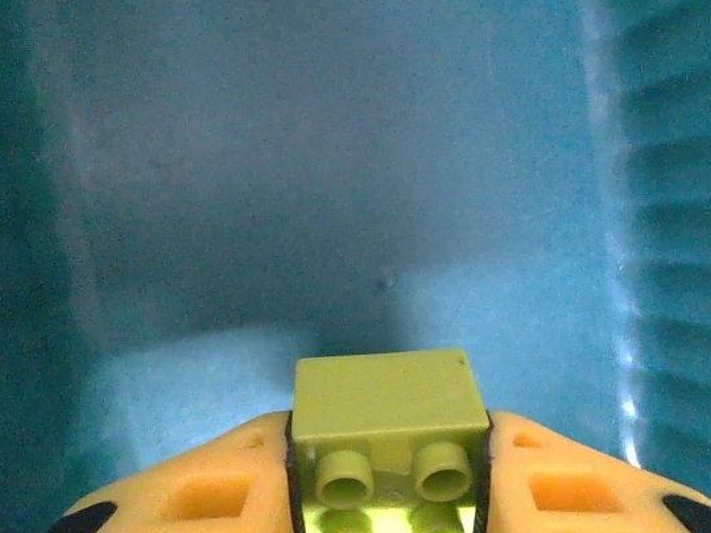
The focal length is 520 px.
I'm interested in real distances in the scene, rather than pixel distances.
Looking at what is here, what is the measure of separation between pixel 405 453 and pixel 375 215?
5.8 centimetres

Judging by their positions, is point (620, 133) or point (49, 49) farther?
point (620, 133)

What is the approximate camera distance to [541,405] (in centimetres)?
13.8

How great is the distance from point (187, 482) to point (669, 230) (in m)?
0.121

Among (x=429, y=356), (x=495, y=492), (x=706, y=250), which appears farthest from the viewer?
(x=706, y=250)

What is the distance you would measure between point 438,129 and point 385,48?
0.075ft

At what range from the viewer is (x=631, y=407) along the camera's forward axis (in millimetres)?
143

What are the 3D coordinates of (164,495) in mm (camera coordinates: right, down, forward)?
(-24, 29, 67)

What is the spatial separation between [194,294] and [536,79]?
0.098 metres

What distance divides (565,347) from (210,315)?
0.303ft

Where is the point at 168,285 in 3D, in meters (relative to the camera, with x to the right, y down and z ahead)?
(-0.041, 0.004, 0.114)

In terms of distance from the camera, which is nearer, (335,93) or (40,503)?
(40,503)

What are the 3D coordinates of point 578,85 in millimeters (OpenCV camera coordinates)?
(58, -47, 130)

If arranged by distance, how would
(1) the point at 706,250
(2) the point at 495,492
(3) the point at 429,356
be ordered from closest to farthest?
(2) the point at 495,492 → (3) the point at 429,356 → (1) the point at 706,250

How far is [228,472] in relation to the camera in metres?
0.072

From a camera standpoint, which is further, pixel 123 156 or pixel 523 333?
pixel 523 333

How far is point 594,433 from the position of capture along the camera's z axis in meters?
0.142

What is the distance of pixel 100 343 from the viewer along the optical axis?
4.34 inches

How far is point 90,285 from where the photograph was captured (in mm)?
109

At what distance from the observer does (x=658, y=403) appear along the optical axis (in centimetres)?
13.6

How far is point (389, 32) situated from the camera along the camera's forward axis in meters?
0.119

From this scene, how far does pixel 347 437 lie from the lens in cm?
8.1

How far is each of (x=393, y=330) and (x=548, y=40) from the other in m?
0.083
